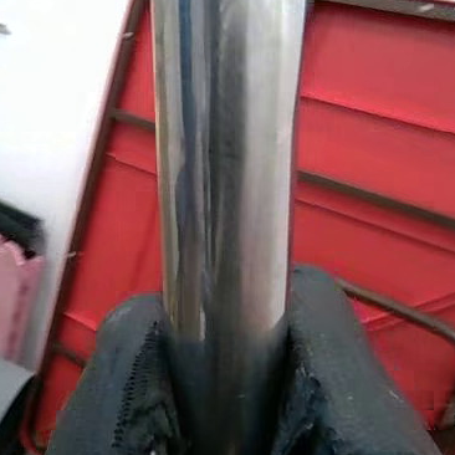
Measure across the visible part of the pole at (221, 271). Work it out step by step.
True size ≈ 1.6 cm
Edge pixels: (164, 271), (287, 271)
Apparent size = 287 - 164 = 123 px
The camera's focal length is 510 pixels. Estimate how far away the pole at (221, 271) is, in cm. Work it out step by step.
Distance = focal length * true size / apparent size = 510 * 1.6 / 123 = 6.6 cm
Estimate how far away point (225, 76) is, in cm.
6.1
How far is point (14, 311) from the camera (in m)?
0.95
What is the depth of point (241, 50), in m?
0.06
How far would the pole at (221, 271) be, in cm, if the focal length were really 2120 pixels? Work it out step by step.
Distance = focal length * true size / apparent size = 2120 * 1.6 / 123 = 27.6 cm
